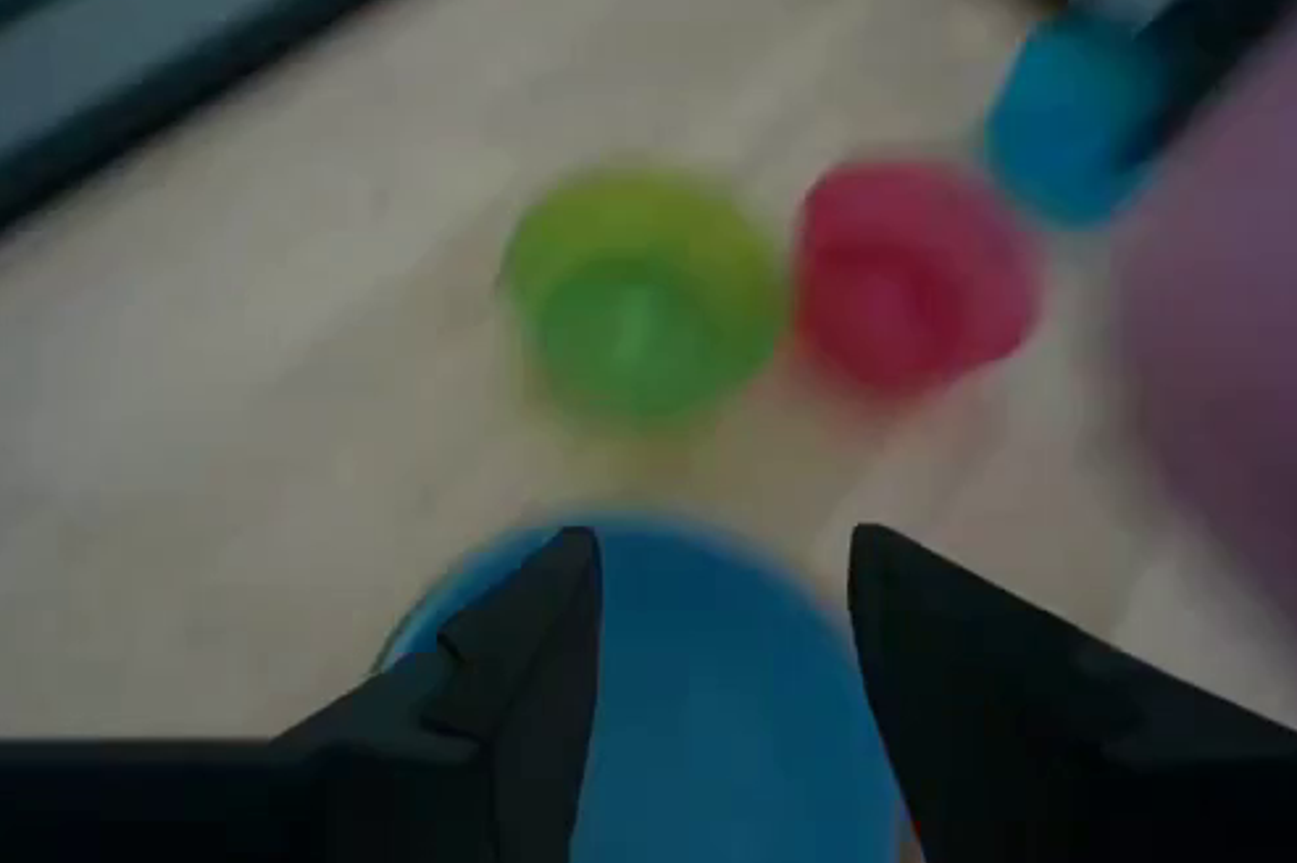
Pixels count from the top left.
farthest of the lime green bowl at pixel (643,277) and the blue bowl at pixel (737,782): lime green bowl
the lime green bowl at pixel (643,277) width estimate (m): 0.115
